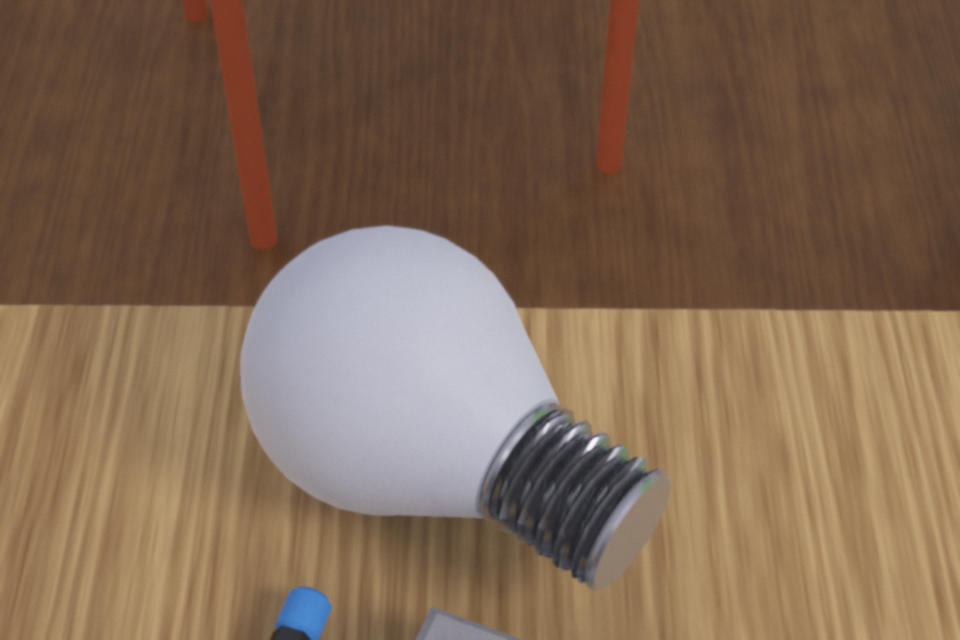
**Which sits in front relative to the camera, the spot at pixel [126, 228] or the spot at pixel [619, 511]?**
spot at pixel [619, 511]

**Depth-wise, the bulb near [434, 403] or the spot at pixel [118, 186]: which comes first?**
bulb near [434, 403]

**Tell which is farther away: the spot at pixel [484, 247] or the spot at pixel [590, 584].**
spot at pixel [484, 247]

